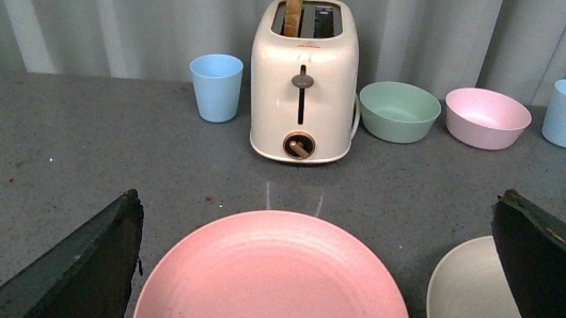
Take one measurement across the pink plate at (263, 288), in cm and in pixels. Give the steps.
Physical size ≈ 22.1 cm
Edge pixels: (144, 288), (396, 288)
Apparent size = 396 - 144 = 252 px
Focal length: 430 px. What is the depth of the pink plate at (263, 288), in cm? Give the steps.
Distance from the camera = focal length * physical size / apparent size = 430 * 22.1 / 252 = 37.7 cm
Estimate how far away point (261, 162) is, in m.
0.56
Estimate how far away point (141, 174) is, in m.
0.54
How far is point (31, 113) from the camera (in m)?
0.65
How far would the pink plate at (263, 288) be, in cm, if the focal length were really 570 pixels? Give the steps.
Distance from the camera = focal length * physical size / apparent size = 570 * 22.1 / 252 = 50.0 cm
